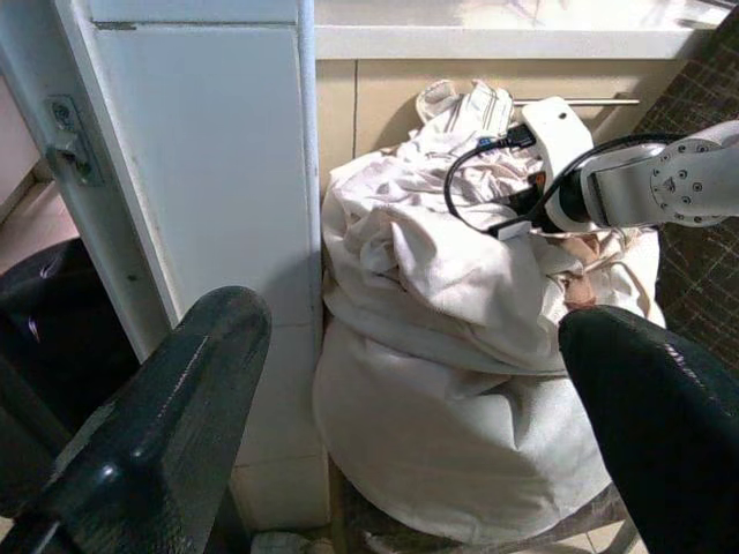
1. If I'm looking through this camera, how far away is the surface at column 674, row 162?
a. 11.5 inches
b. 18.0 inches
a. 11.5 inches
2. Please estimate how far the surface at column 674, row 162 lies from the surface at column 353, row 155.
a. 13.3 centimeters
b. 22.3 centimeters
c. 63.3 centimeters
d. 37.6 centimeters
d. 37.6 centimeters
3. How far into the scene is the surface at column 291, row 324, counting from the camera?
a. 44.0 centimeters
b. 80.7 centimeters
a. 44.0 centimeters
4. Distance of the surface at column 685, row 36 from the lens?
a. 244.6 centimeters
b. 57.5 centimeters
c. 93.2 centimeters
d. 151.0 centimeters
b. 57.5 centimeters
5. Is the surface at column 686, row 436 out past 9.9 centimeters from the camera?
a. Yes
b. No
b. No
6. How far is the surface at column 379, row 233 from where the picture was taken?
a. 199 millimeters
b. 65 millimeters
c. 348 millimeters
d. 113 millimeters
c. 348 millimeters
